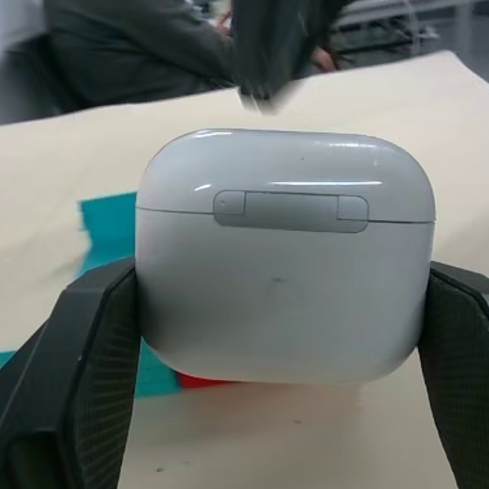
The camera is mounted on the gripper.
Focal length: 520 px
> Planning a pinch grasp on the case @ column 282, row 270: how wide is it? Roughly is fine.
2 inches
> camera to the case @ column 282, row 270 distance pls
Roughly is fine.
3 inches
